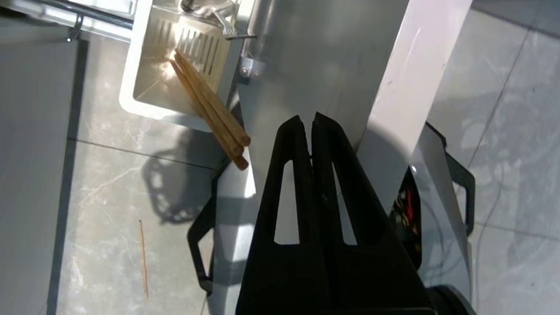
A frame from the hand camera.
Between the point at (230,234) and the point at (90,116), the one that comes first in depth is the point at (230,234).
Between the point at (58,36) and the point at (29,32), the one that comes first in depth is the point at (29,32).
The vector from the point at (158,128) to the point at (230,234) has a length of 12.9 inches.
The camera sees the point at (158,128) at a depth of 34.6 inches.
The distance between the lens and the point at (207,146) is 36.4 inches.
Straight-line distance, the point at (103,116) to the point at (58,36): 8.2 inches.
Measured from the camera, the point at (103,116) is 33.5 inches away.
